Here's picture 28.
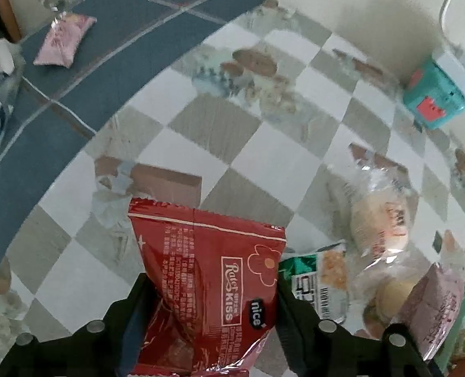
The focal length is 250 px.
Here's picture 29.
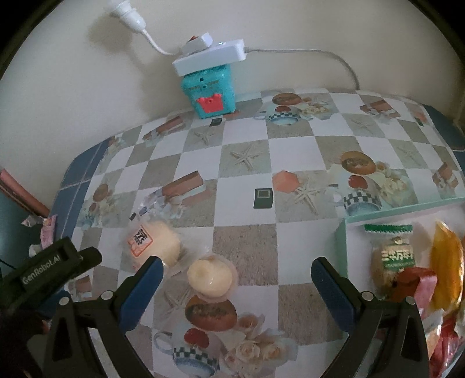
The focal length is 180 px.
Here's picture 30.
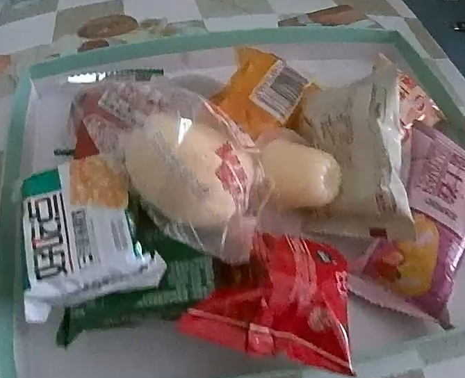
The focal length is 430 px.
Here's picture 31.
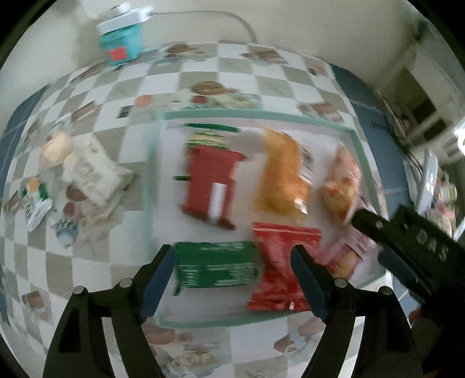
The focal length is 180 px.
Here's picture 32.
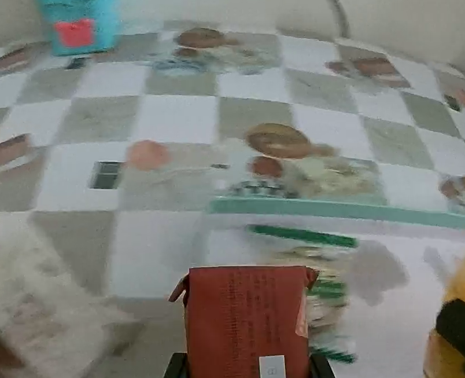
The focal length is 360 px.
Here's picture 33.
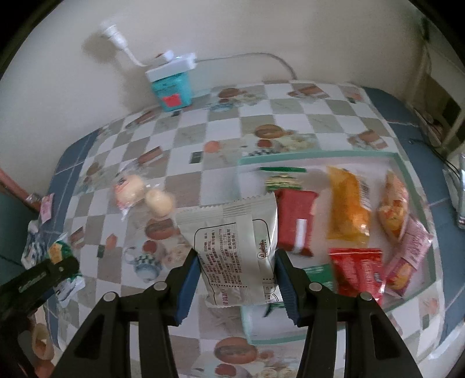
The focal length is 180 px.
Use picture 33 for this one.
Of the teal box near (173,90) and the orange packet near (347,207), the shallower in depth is the orange packet.
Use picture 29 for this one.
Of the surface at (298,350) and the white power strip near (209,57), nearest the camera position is the surface at (298,350).
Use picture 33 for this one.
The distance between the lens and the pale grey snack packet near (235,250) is 3.8 in.
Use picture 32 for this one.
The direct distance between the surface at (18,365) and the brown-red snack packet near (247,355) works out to 6.1 in.
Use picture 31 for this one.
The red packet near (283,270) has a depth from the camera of 5.6 in.
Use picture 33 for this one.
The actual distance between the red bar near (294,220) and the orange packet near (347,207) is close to 2.7 in.
